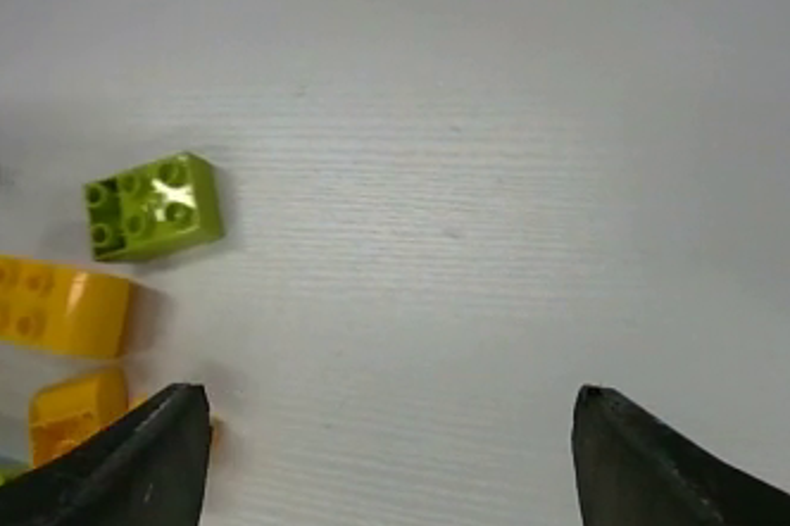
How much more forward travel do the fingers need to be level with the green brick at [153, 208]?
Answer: 6.6 inches.
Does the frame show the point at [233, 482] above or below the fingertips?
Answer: Below.
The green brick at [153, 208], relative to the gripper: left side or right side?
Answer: Left.
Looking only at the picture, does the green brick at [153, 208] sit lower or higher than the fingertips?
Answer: Higher.
